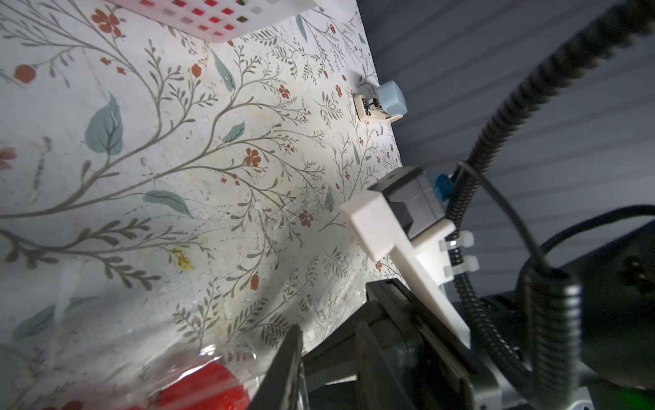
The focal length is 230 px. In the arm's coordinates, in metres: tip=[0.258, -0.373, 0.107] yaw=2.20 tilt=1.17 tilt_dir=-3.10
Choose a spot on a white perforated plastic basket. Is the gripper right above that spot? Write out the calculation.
White perforated plastic basket: pixel (217, 20)
Where the gripper would land: (215, 327)
Offset right in the image ≈ -0.056 m
Offset up in the image ≈ 0.168 m
Image right, in the arm's axes = (cos(yaw), sin(yaw)) = (cos(2.20), sin(2.20)) = (-0.589, 0.808)
Image up, in the arm's axes = (-sin(yaw), cos(yaw)) = (-0.808, -0.589)
Move = offset right × image right + offset up × image up = -0.056 × (-0.589, 0.808) + 0.168 × (-0.808, -0.589) = (-0.103, -0.144) m
New position = tip + move = (0.258, -0.373) + (-0.103, -0.144) = (0.155, -0.517) m
Distance to move = √((-0.103)² + (-0.144)²) = 0.177 m
Lined up (within 0.02 m)? 0.177 ≥ 0.02, so no
